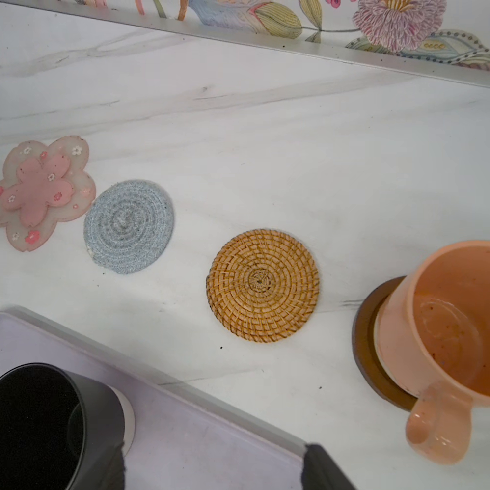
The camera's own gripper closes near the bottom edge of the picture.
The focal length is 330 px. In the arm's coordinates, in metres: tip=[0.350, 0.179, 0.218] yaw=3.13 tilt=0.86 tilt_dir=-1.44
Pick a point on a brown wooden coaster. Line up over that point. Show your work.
Brown wooden coaster: at (363, 332)
Spot straight below the gripper: (253, 442)
Gap right in the picture ≈ 0.099 m
Gap up in the picture ≈ 0.083 m
Picture right, in the arm's axes = (cos(yaw), sin(yaw)) = (cos(3.13), sin(3.13)) = (-1.000, 0.012)
Picture up, in the arm's axes = (-sin(yaw), cos(yaw)) = (-0.012, -1.000)
Move = gap right · picture right + gap up · picture up = 0.099 · (-1.000, 0.012) + 0.083 · (-0.012, -1.000) = (-0.100, -0.082) m
New position = tip + move = (0.350, 0.179) + (-0.100, -0.082) = (0.250, 0.097) m
Distance to move = √((-0.100)² + (-0.082)²) = 0.129 m
Lined up before moving (within 0.02 m)? 0.129 ≥ 0.02, so no
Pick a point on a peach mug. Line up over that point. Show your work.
Peach mug: at (480, 326)
Spot straight below the gripper: (253, 442)
Gap right in the picture ≈ 0.180 m
Gap up in the picture ≈ 0.080 m
Picture right, in the arm's axes = (cos(yaw), sin(yaw)) = (cos(3.13), sin(3.13)) = (-1.000, 0.012)
Picture up, in the arm's axes = (-sin(yaw), cos(yaw)) = (-0.012, -1.000)
Move = gap right · picture right + gap up · picture up = 0.180 · (-1.000, 0.012) + 0.080 · (-0.012, -1.000) = (-0.181, -0.078) m
New position = tip + move = (0.350, 0.179) + (-0.181, -0.078) = (0.169, 0.101) m
Distance to move = √((-0.181)² + (-0.078)²) = 0.197 m
Lined up before moving (within 0.02 m)? 0.197 ≥ 0.02, so no
